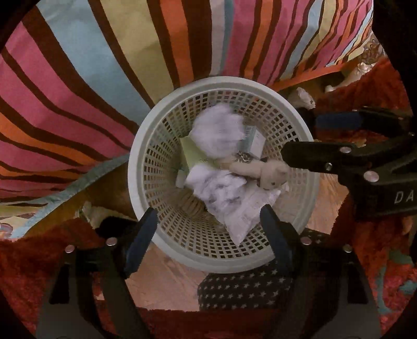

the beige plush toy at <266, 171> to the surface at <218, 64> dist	5.8 inches
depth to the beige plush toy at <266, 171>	8.0 inches
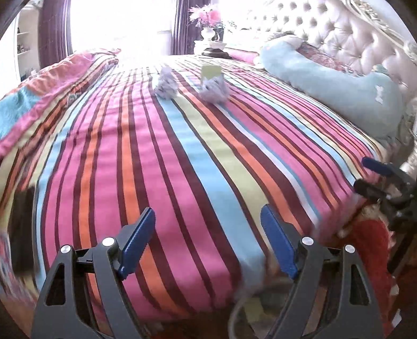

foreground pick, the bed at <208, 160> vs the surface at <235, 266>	the surface at <235, 266>
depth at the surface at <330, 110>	19.2 inches
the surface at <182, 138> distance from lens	10.6 inches
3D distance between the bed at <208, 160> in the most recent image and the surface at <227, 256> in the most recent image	5.2 inches
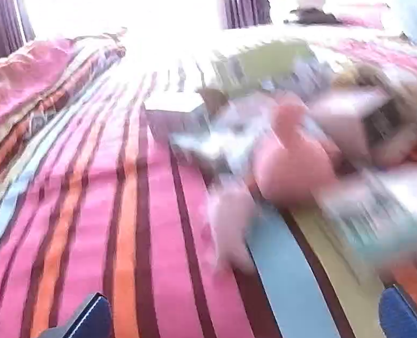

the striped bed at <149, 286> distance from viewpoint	8.0 inches
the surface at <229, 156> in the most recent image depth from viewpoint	12.1 inches
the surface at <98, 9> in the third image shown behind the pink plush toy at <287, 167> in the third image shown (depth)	93.0 inches
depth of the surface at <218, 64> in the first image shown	6.2 inches
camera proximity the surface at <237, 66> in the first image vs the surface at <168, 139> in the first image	the surface at <237, 66> in the first image
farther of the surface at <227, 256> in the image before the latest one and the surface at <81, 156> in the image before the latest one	the surface at <81, 156> in the image before the latest one
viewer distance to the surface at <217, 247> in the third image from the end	7.9 inches
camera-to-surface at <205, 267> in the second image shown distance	5.5 inches
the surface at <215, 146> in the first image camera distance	8.5 inches
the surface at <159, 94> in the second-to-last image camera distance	15.1 inches
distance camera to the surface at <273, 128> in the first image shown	9.4 inches
